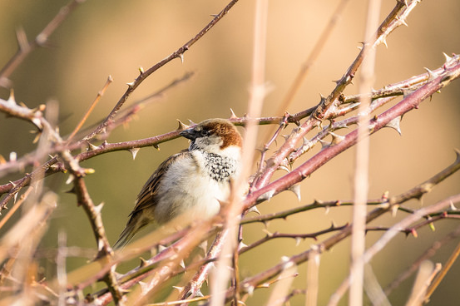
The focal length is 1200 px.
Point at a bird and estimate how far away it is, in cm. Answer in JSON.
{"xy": [188, 180], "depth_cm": 80.6}
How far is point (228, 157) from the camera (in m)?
0.804
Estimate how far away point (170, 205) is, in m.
0.816
